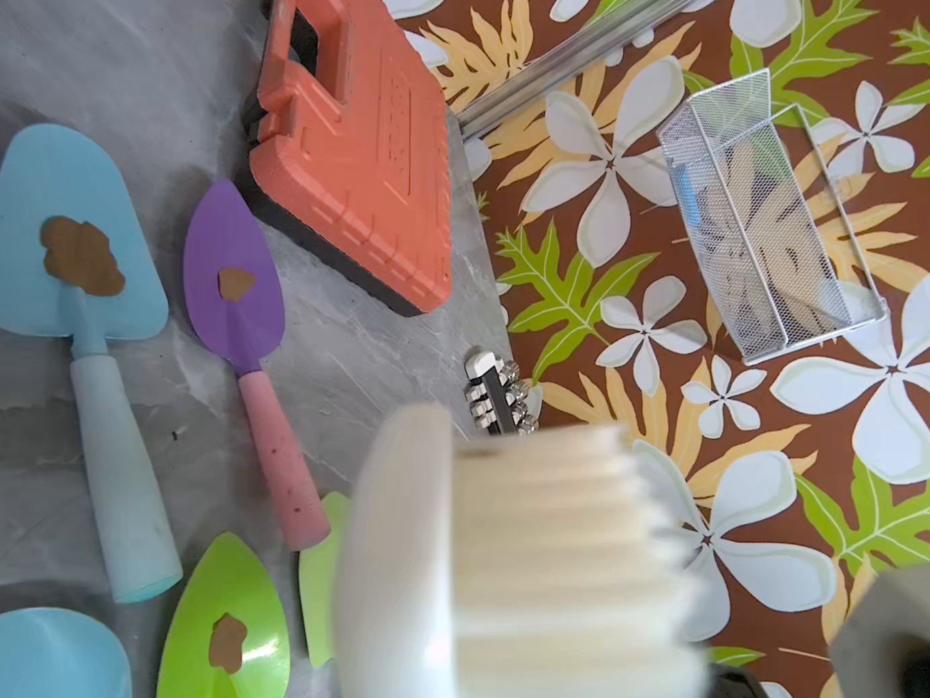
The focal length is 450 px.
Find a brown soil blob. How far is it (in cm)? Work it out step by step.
Position in the image: (80, 263)
Endpoints: (70, 283), (97, 228)
Apparent size = √((97 − 70)² + (283 − 228)²) = 61 px
Physical size ≈ 2.9 cm
Depth = focal length × physical size / apparent size = 450 × 2.9 / 61 = 21.4 cm
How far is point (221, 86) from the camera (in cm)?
31.8
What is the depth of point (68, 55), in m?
0.236
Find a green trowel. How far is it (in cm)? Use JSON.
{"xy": [225, 663], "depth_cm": 23.2}
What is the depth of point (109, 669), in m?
0.184
